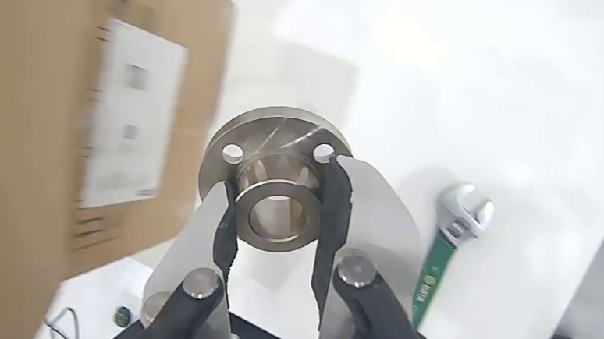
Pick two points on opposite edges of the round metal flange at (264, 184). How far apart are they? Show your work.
Actual span ≈ 4.7 cm
Edge pixels: (242, 239), (296, 109)
Apparent span = sqrt((296 - 242)^2 + (239 - 109)^2) = 141 px
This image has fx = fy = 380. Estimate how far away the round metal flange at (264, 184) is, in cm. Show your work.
Depth = focal length * actual span / apparent span = 380 * 4.7 / 141 = 12.7 cm
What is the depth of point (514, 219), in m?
0.28
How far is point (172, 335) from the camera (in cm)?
7.6
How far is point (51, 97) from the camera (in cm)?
18.5
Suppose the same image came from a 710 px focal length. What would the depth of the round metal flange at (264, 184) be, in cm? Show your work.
Depth = focal length * actual span / apparent span = 710 * 4.7 / 141 = 23.7 cm
